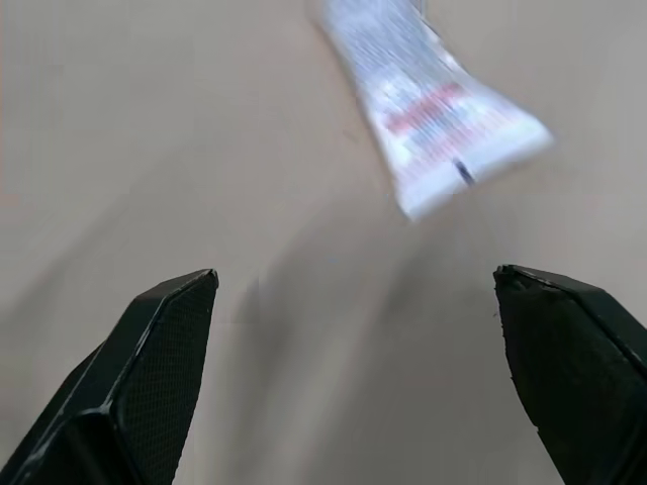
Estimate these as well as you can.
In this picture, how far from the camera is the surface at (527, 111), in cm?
roughly 15.8 cm
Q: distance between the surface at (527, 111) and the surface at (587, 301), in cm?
roughly 11.5 cm
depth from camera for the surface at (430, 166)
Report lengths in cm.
roughly 14.5 cm
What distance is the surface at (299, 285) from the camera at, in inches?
roughly 5.2 in
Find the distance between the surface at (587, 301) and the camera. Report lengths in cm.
roughly 6.9 cm
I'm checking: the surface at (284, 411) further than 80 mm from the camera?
yes
